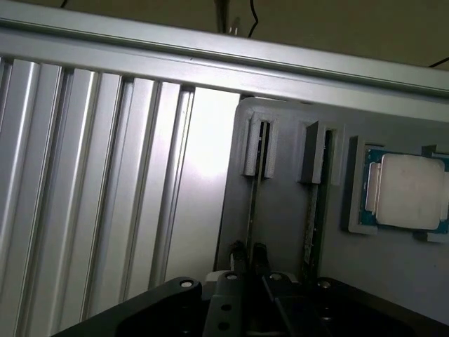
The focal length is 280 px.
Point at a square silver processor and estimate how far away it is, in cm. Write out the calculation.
Location: (407, 194)
Edges: (404, 227), (412, 155)
Span in the image = sqrt((412 - 404)**2 + (227 - 155)**2) = 72 px
Real span ~ 4.2 cm
Depth = focal length * real span / span in the image = 280 * 4.2 / 72 = 16.3 cm
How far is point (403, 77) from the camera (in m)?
0.181
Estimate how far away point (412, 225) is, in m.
0.157
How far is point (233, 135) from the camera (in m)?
0.176
